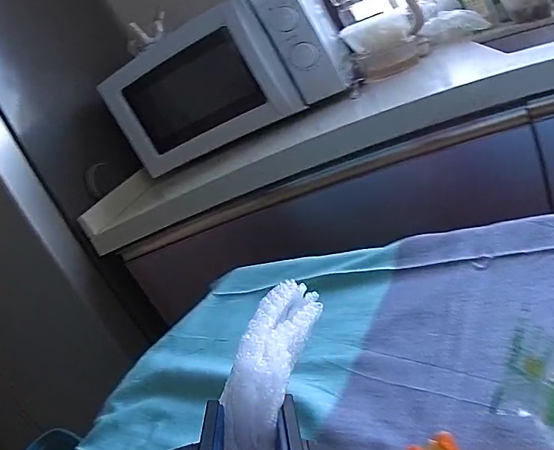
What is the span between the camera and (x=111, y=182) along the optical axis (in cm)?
91.9

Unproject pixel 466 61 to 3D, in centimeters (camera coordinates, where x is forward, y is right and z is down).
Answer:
(67.9, 31.4, -28.1)

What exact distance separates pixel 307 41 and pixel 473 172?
37.2 centimetres

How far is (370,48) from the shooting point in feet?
2.766

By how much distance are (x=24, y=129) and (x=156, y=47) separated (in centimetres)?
29.6

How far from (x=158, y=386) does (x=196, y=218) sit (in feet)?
1.287

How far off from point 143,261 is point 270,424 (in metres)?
0.737

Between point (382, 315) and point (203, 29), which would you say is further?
point (203, 29)

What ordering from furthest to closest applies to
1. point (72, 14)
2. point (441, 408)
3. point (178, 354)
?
point (72, 14) > point (178, 354) > point (441, 408)

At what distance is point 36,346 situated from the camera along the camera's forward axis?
33.82 inches

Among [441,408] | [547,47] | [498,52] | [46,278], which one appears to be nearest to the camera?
[441,408]

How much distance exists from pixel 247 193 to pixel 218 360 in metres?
0.359

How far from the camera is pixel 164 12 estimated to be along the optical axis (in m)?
1.034

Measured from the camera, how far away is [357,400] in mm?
274

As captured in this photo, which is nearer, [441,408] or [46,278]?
[441,408]

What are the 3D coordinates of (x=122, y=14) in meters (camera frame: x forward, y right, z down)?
(1.147, -0.420, -0.617)

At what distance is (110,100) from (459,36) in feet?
2.609

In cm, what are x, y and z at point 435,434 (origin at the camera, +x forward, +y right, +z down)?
(22.2, 9.0, 11.2)

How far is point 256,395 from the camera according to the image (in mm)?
107

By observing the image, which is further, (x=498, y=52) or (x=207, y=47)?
(x=207, y=47)

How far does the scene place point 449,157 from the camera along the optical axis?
0.589 metres

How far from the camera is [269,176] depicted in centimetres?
67.4

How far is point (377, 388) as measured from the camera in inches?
10.89
